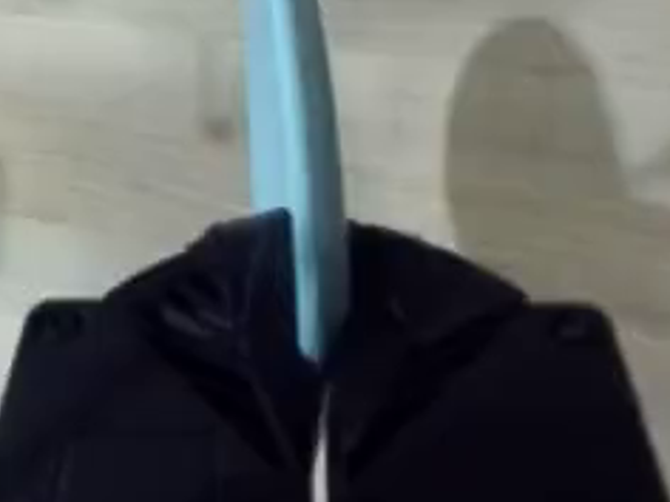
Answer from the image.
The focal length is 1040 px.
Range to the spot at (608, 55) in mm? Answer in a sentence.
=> I'd estimate 397 mm.
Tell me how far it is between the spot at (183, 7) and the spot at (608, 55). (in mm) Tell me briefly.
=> Around 180 mm.
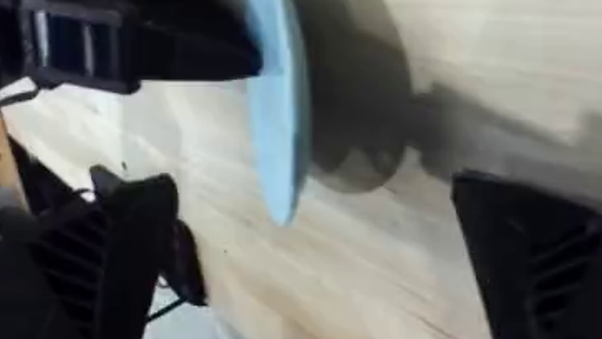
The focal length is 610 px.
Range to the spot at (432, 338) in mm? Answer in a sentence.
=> I'd estimate 276 mm.
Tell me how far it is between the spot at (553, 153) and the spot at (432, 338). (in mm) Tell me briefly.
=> Around 118 mm.
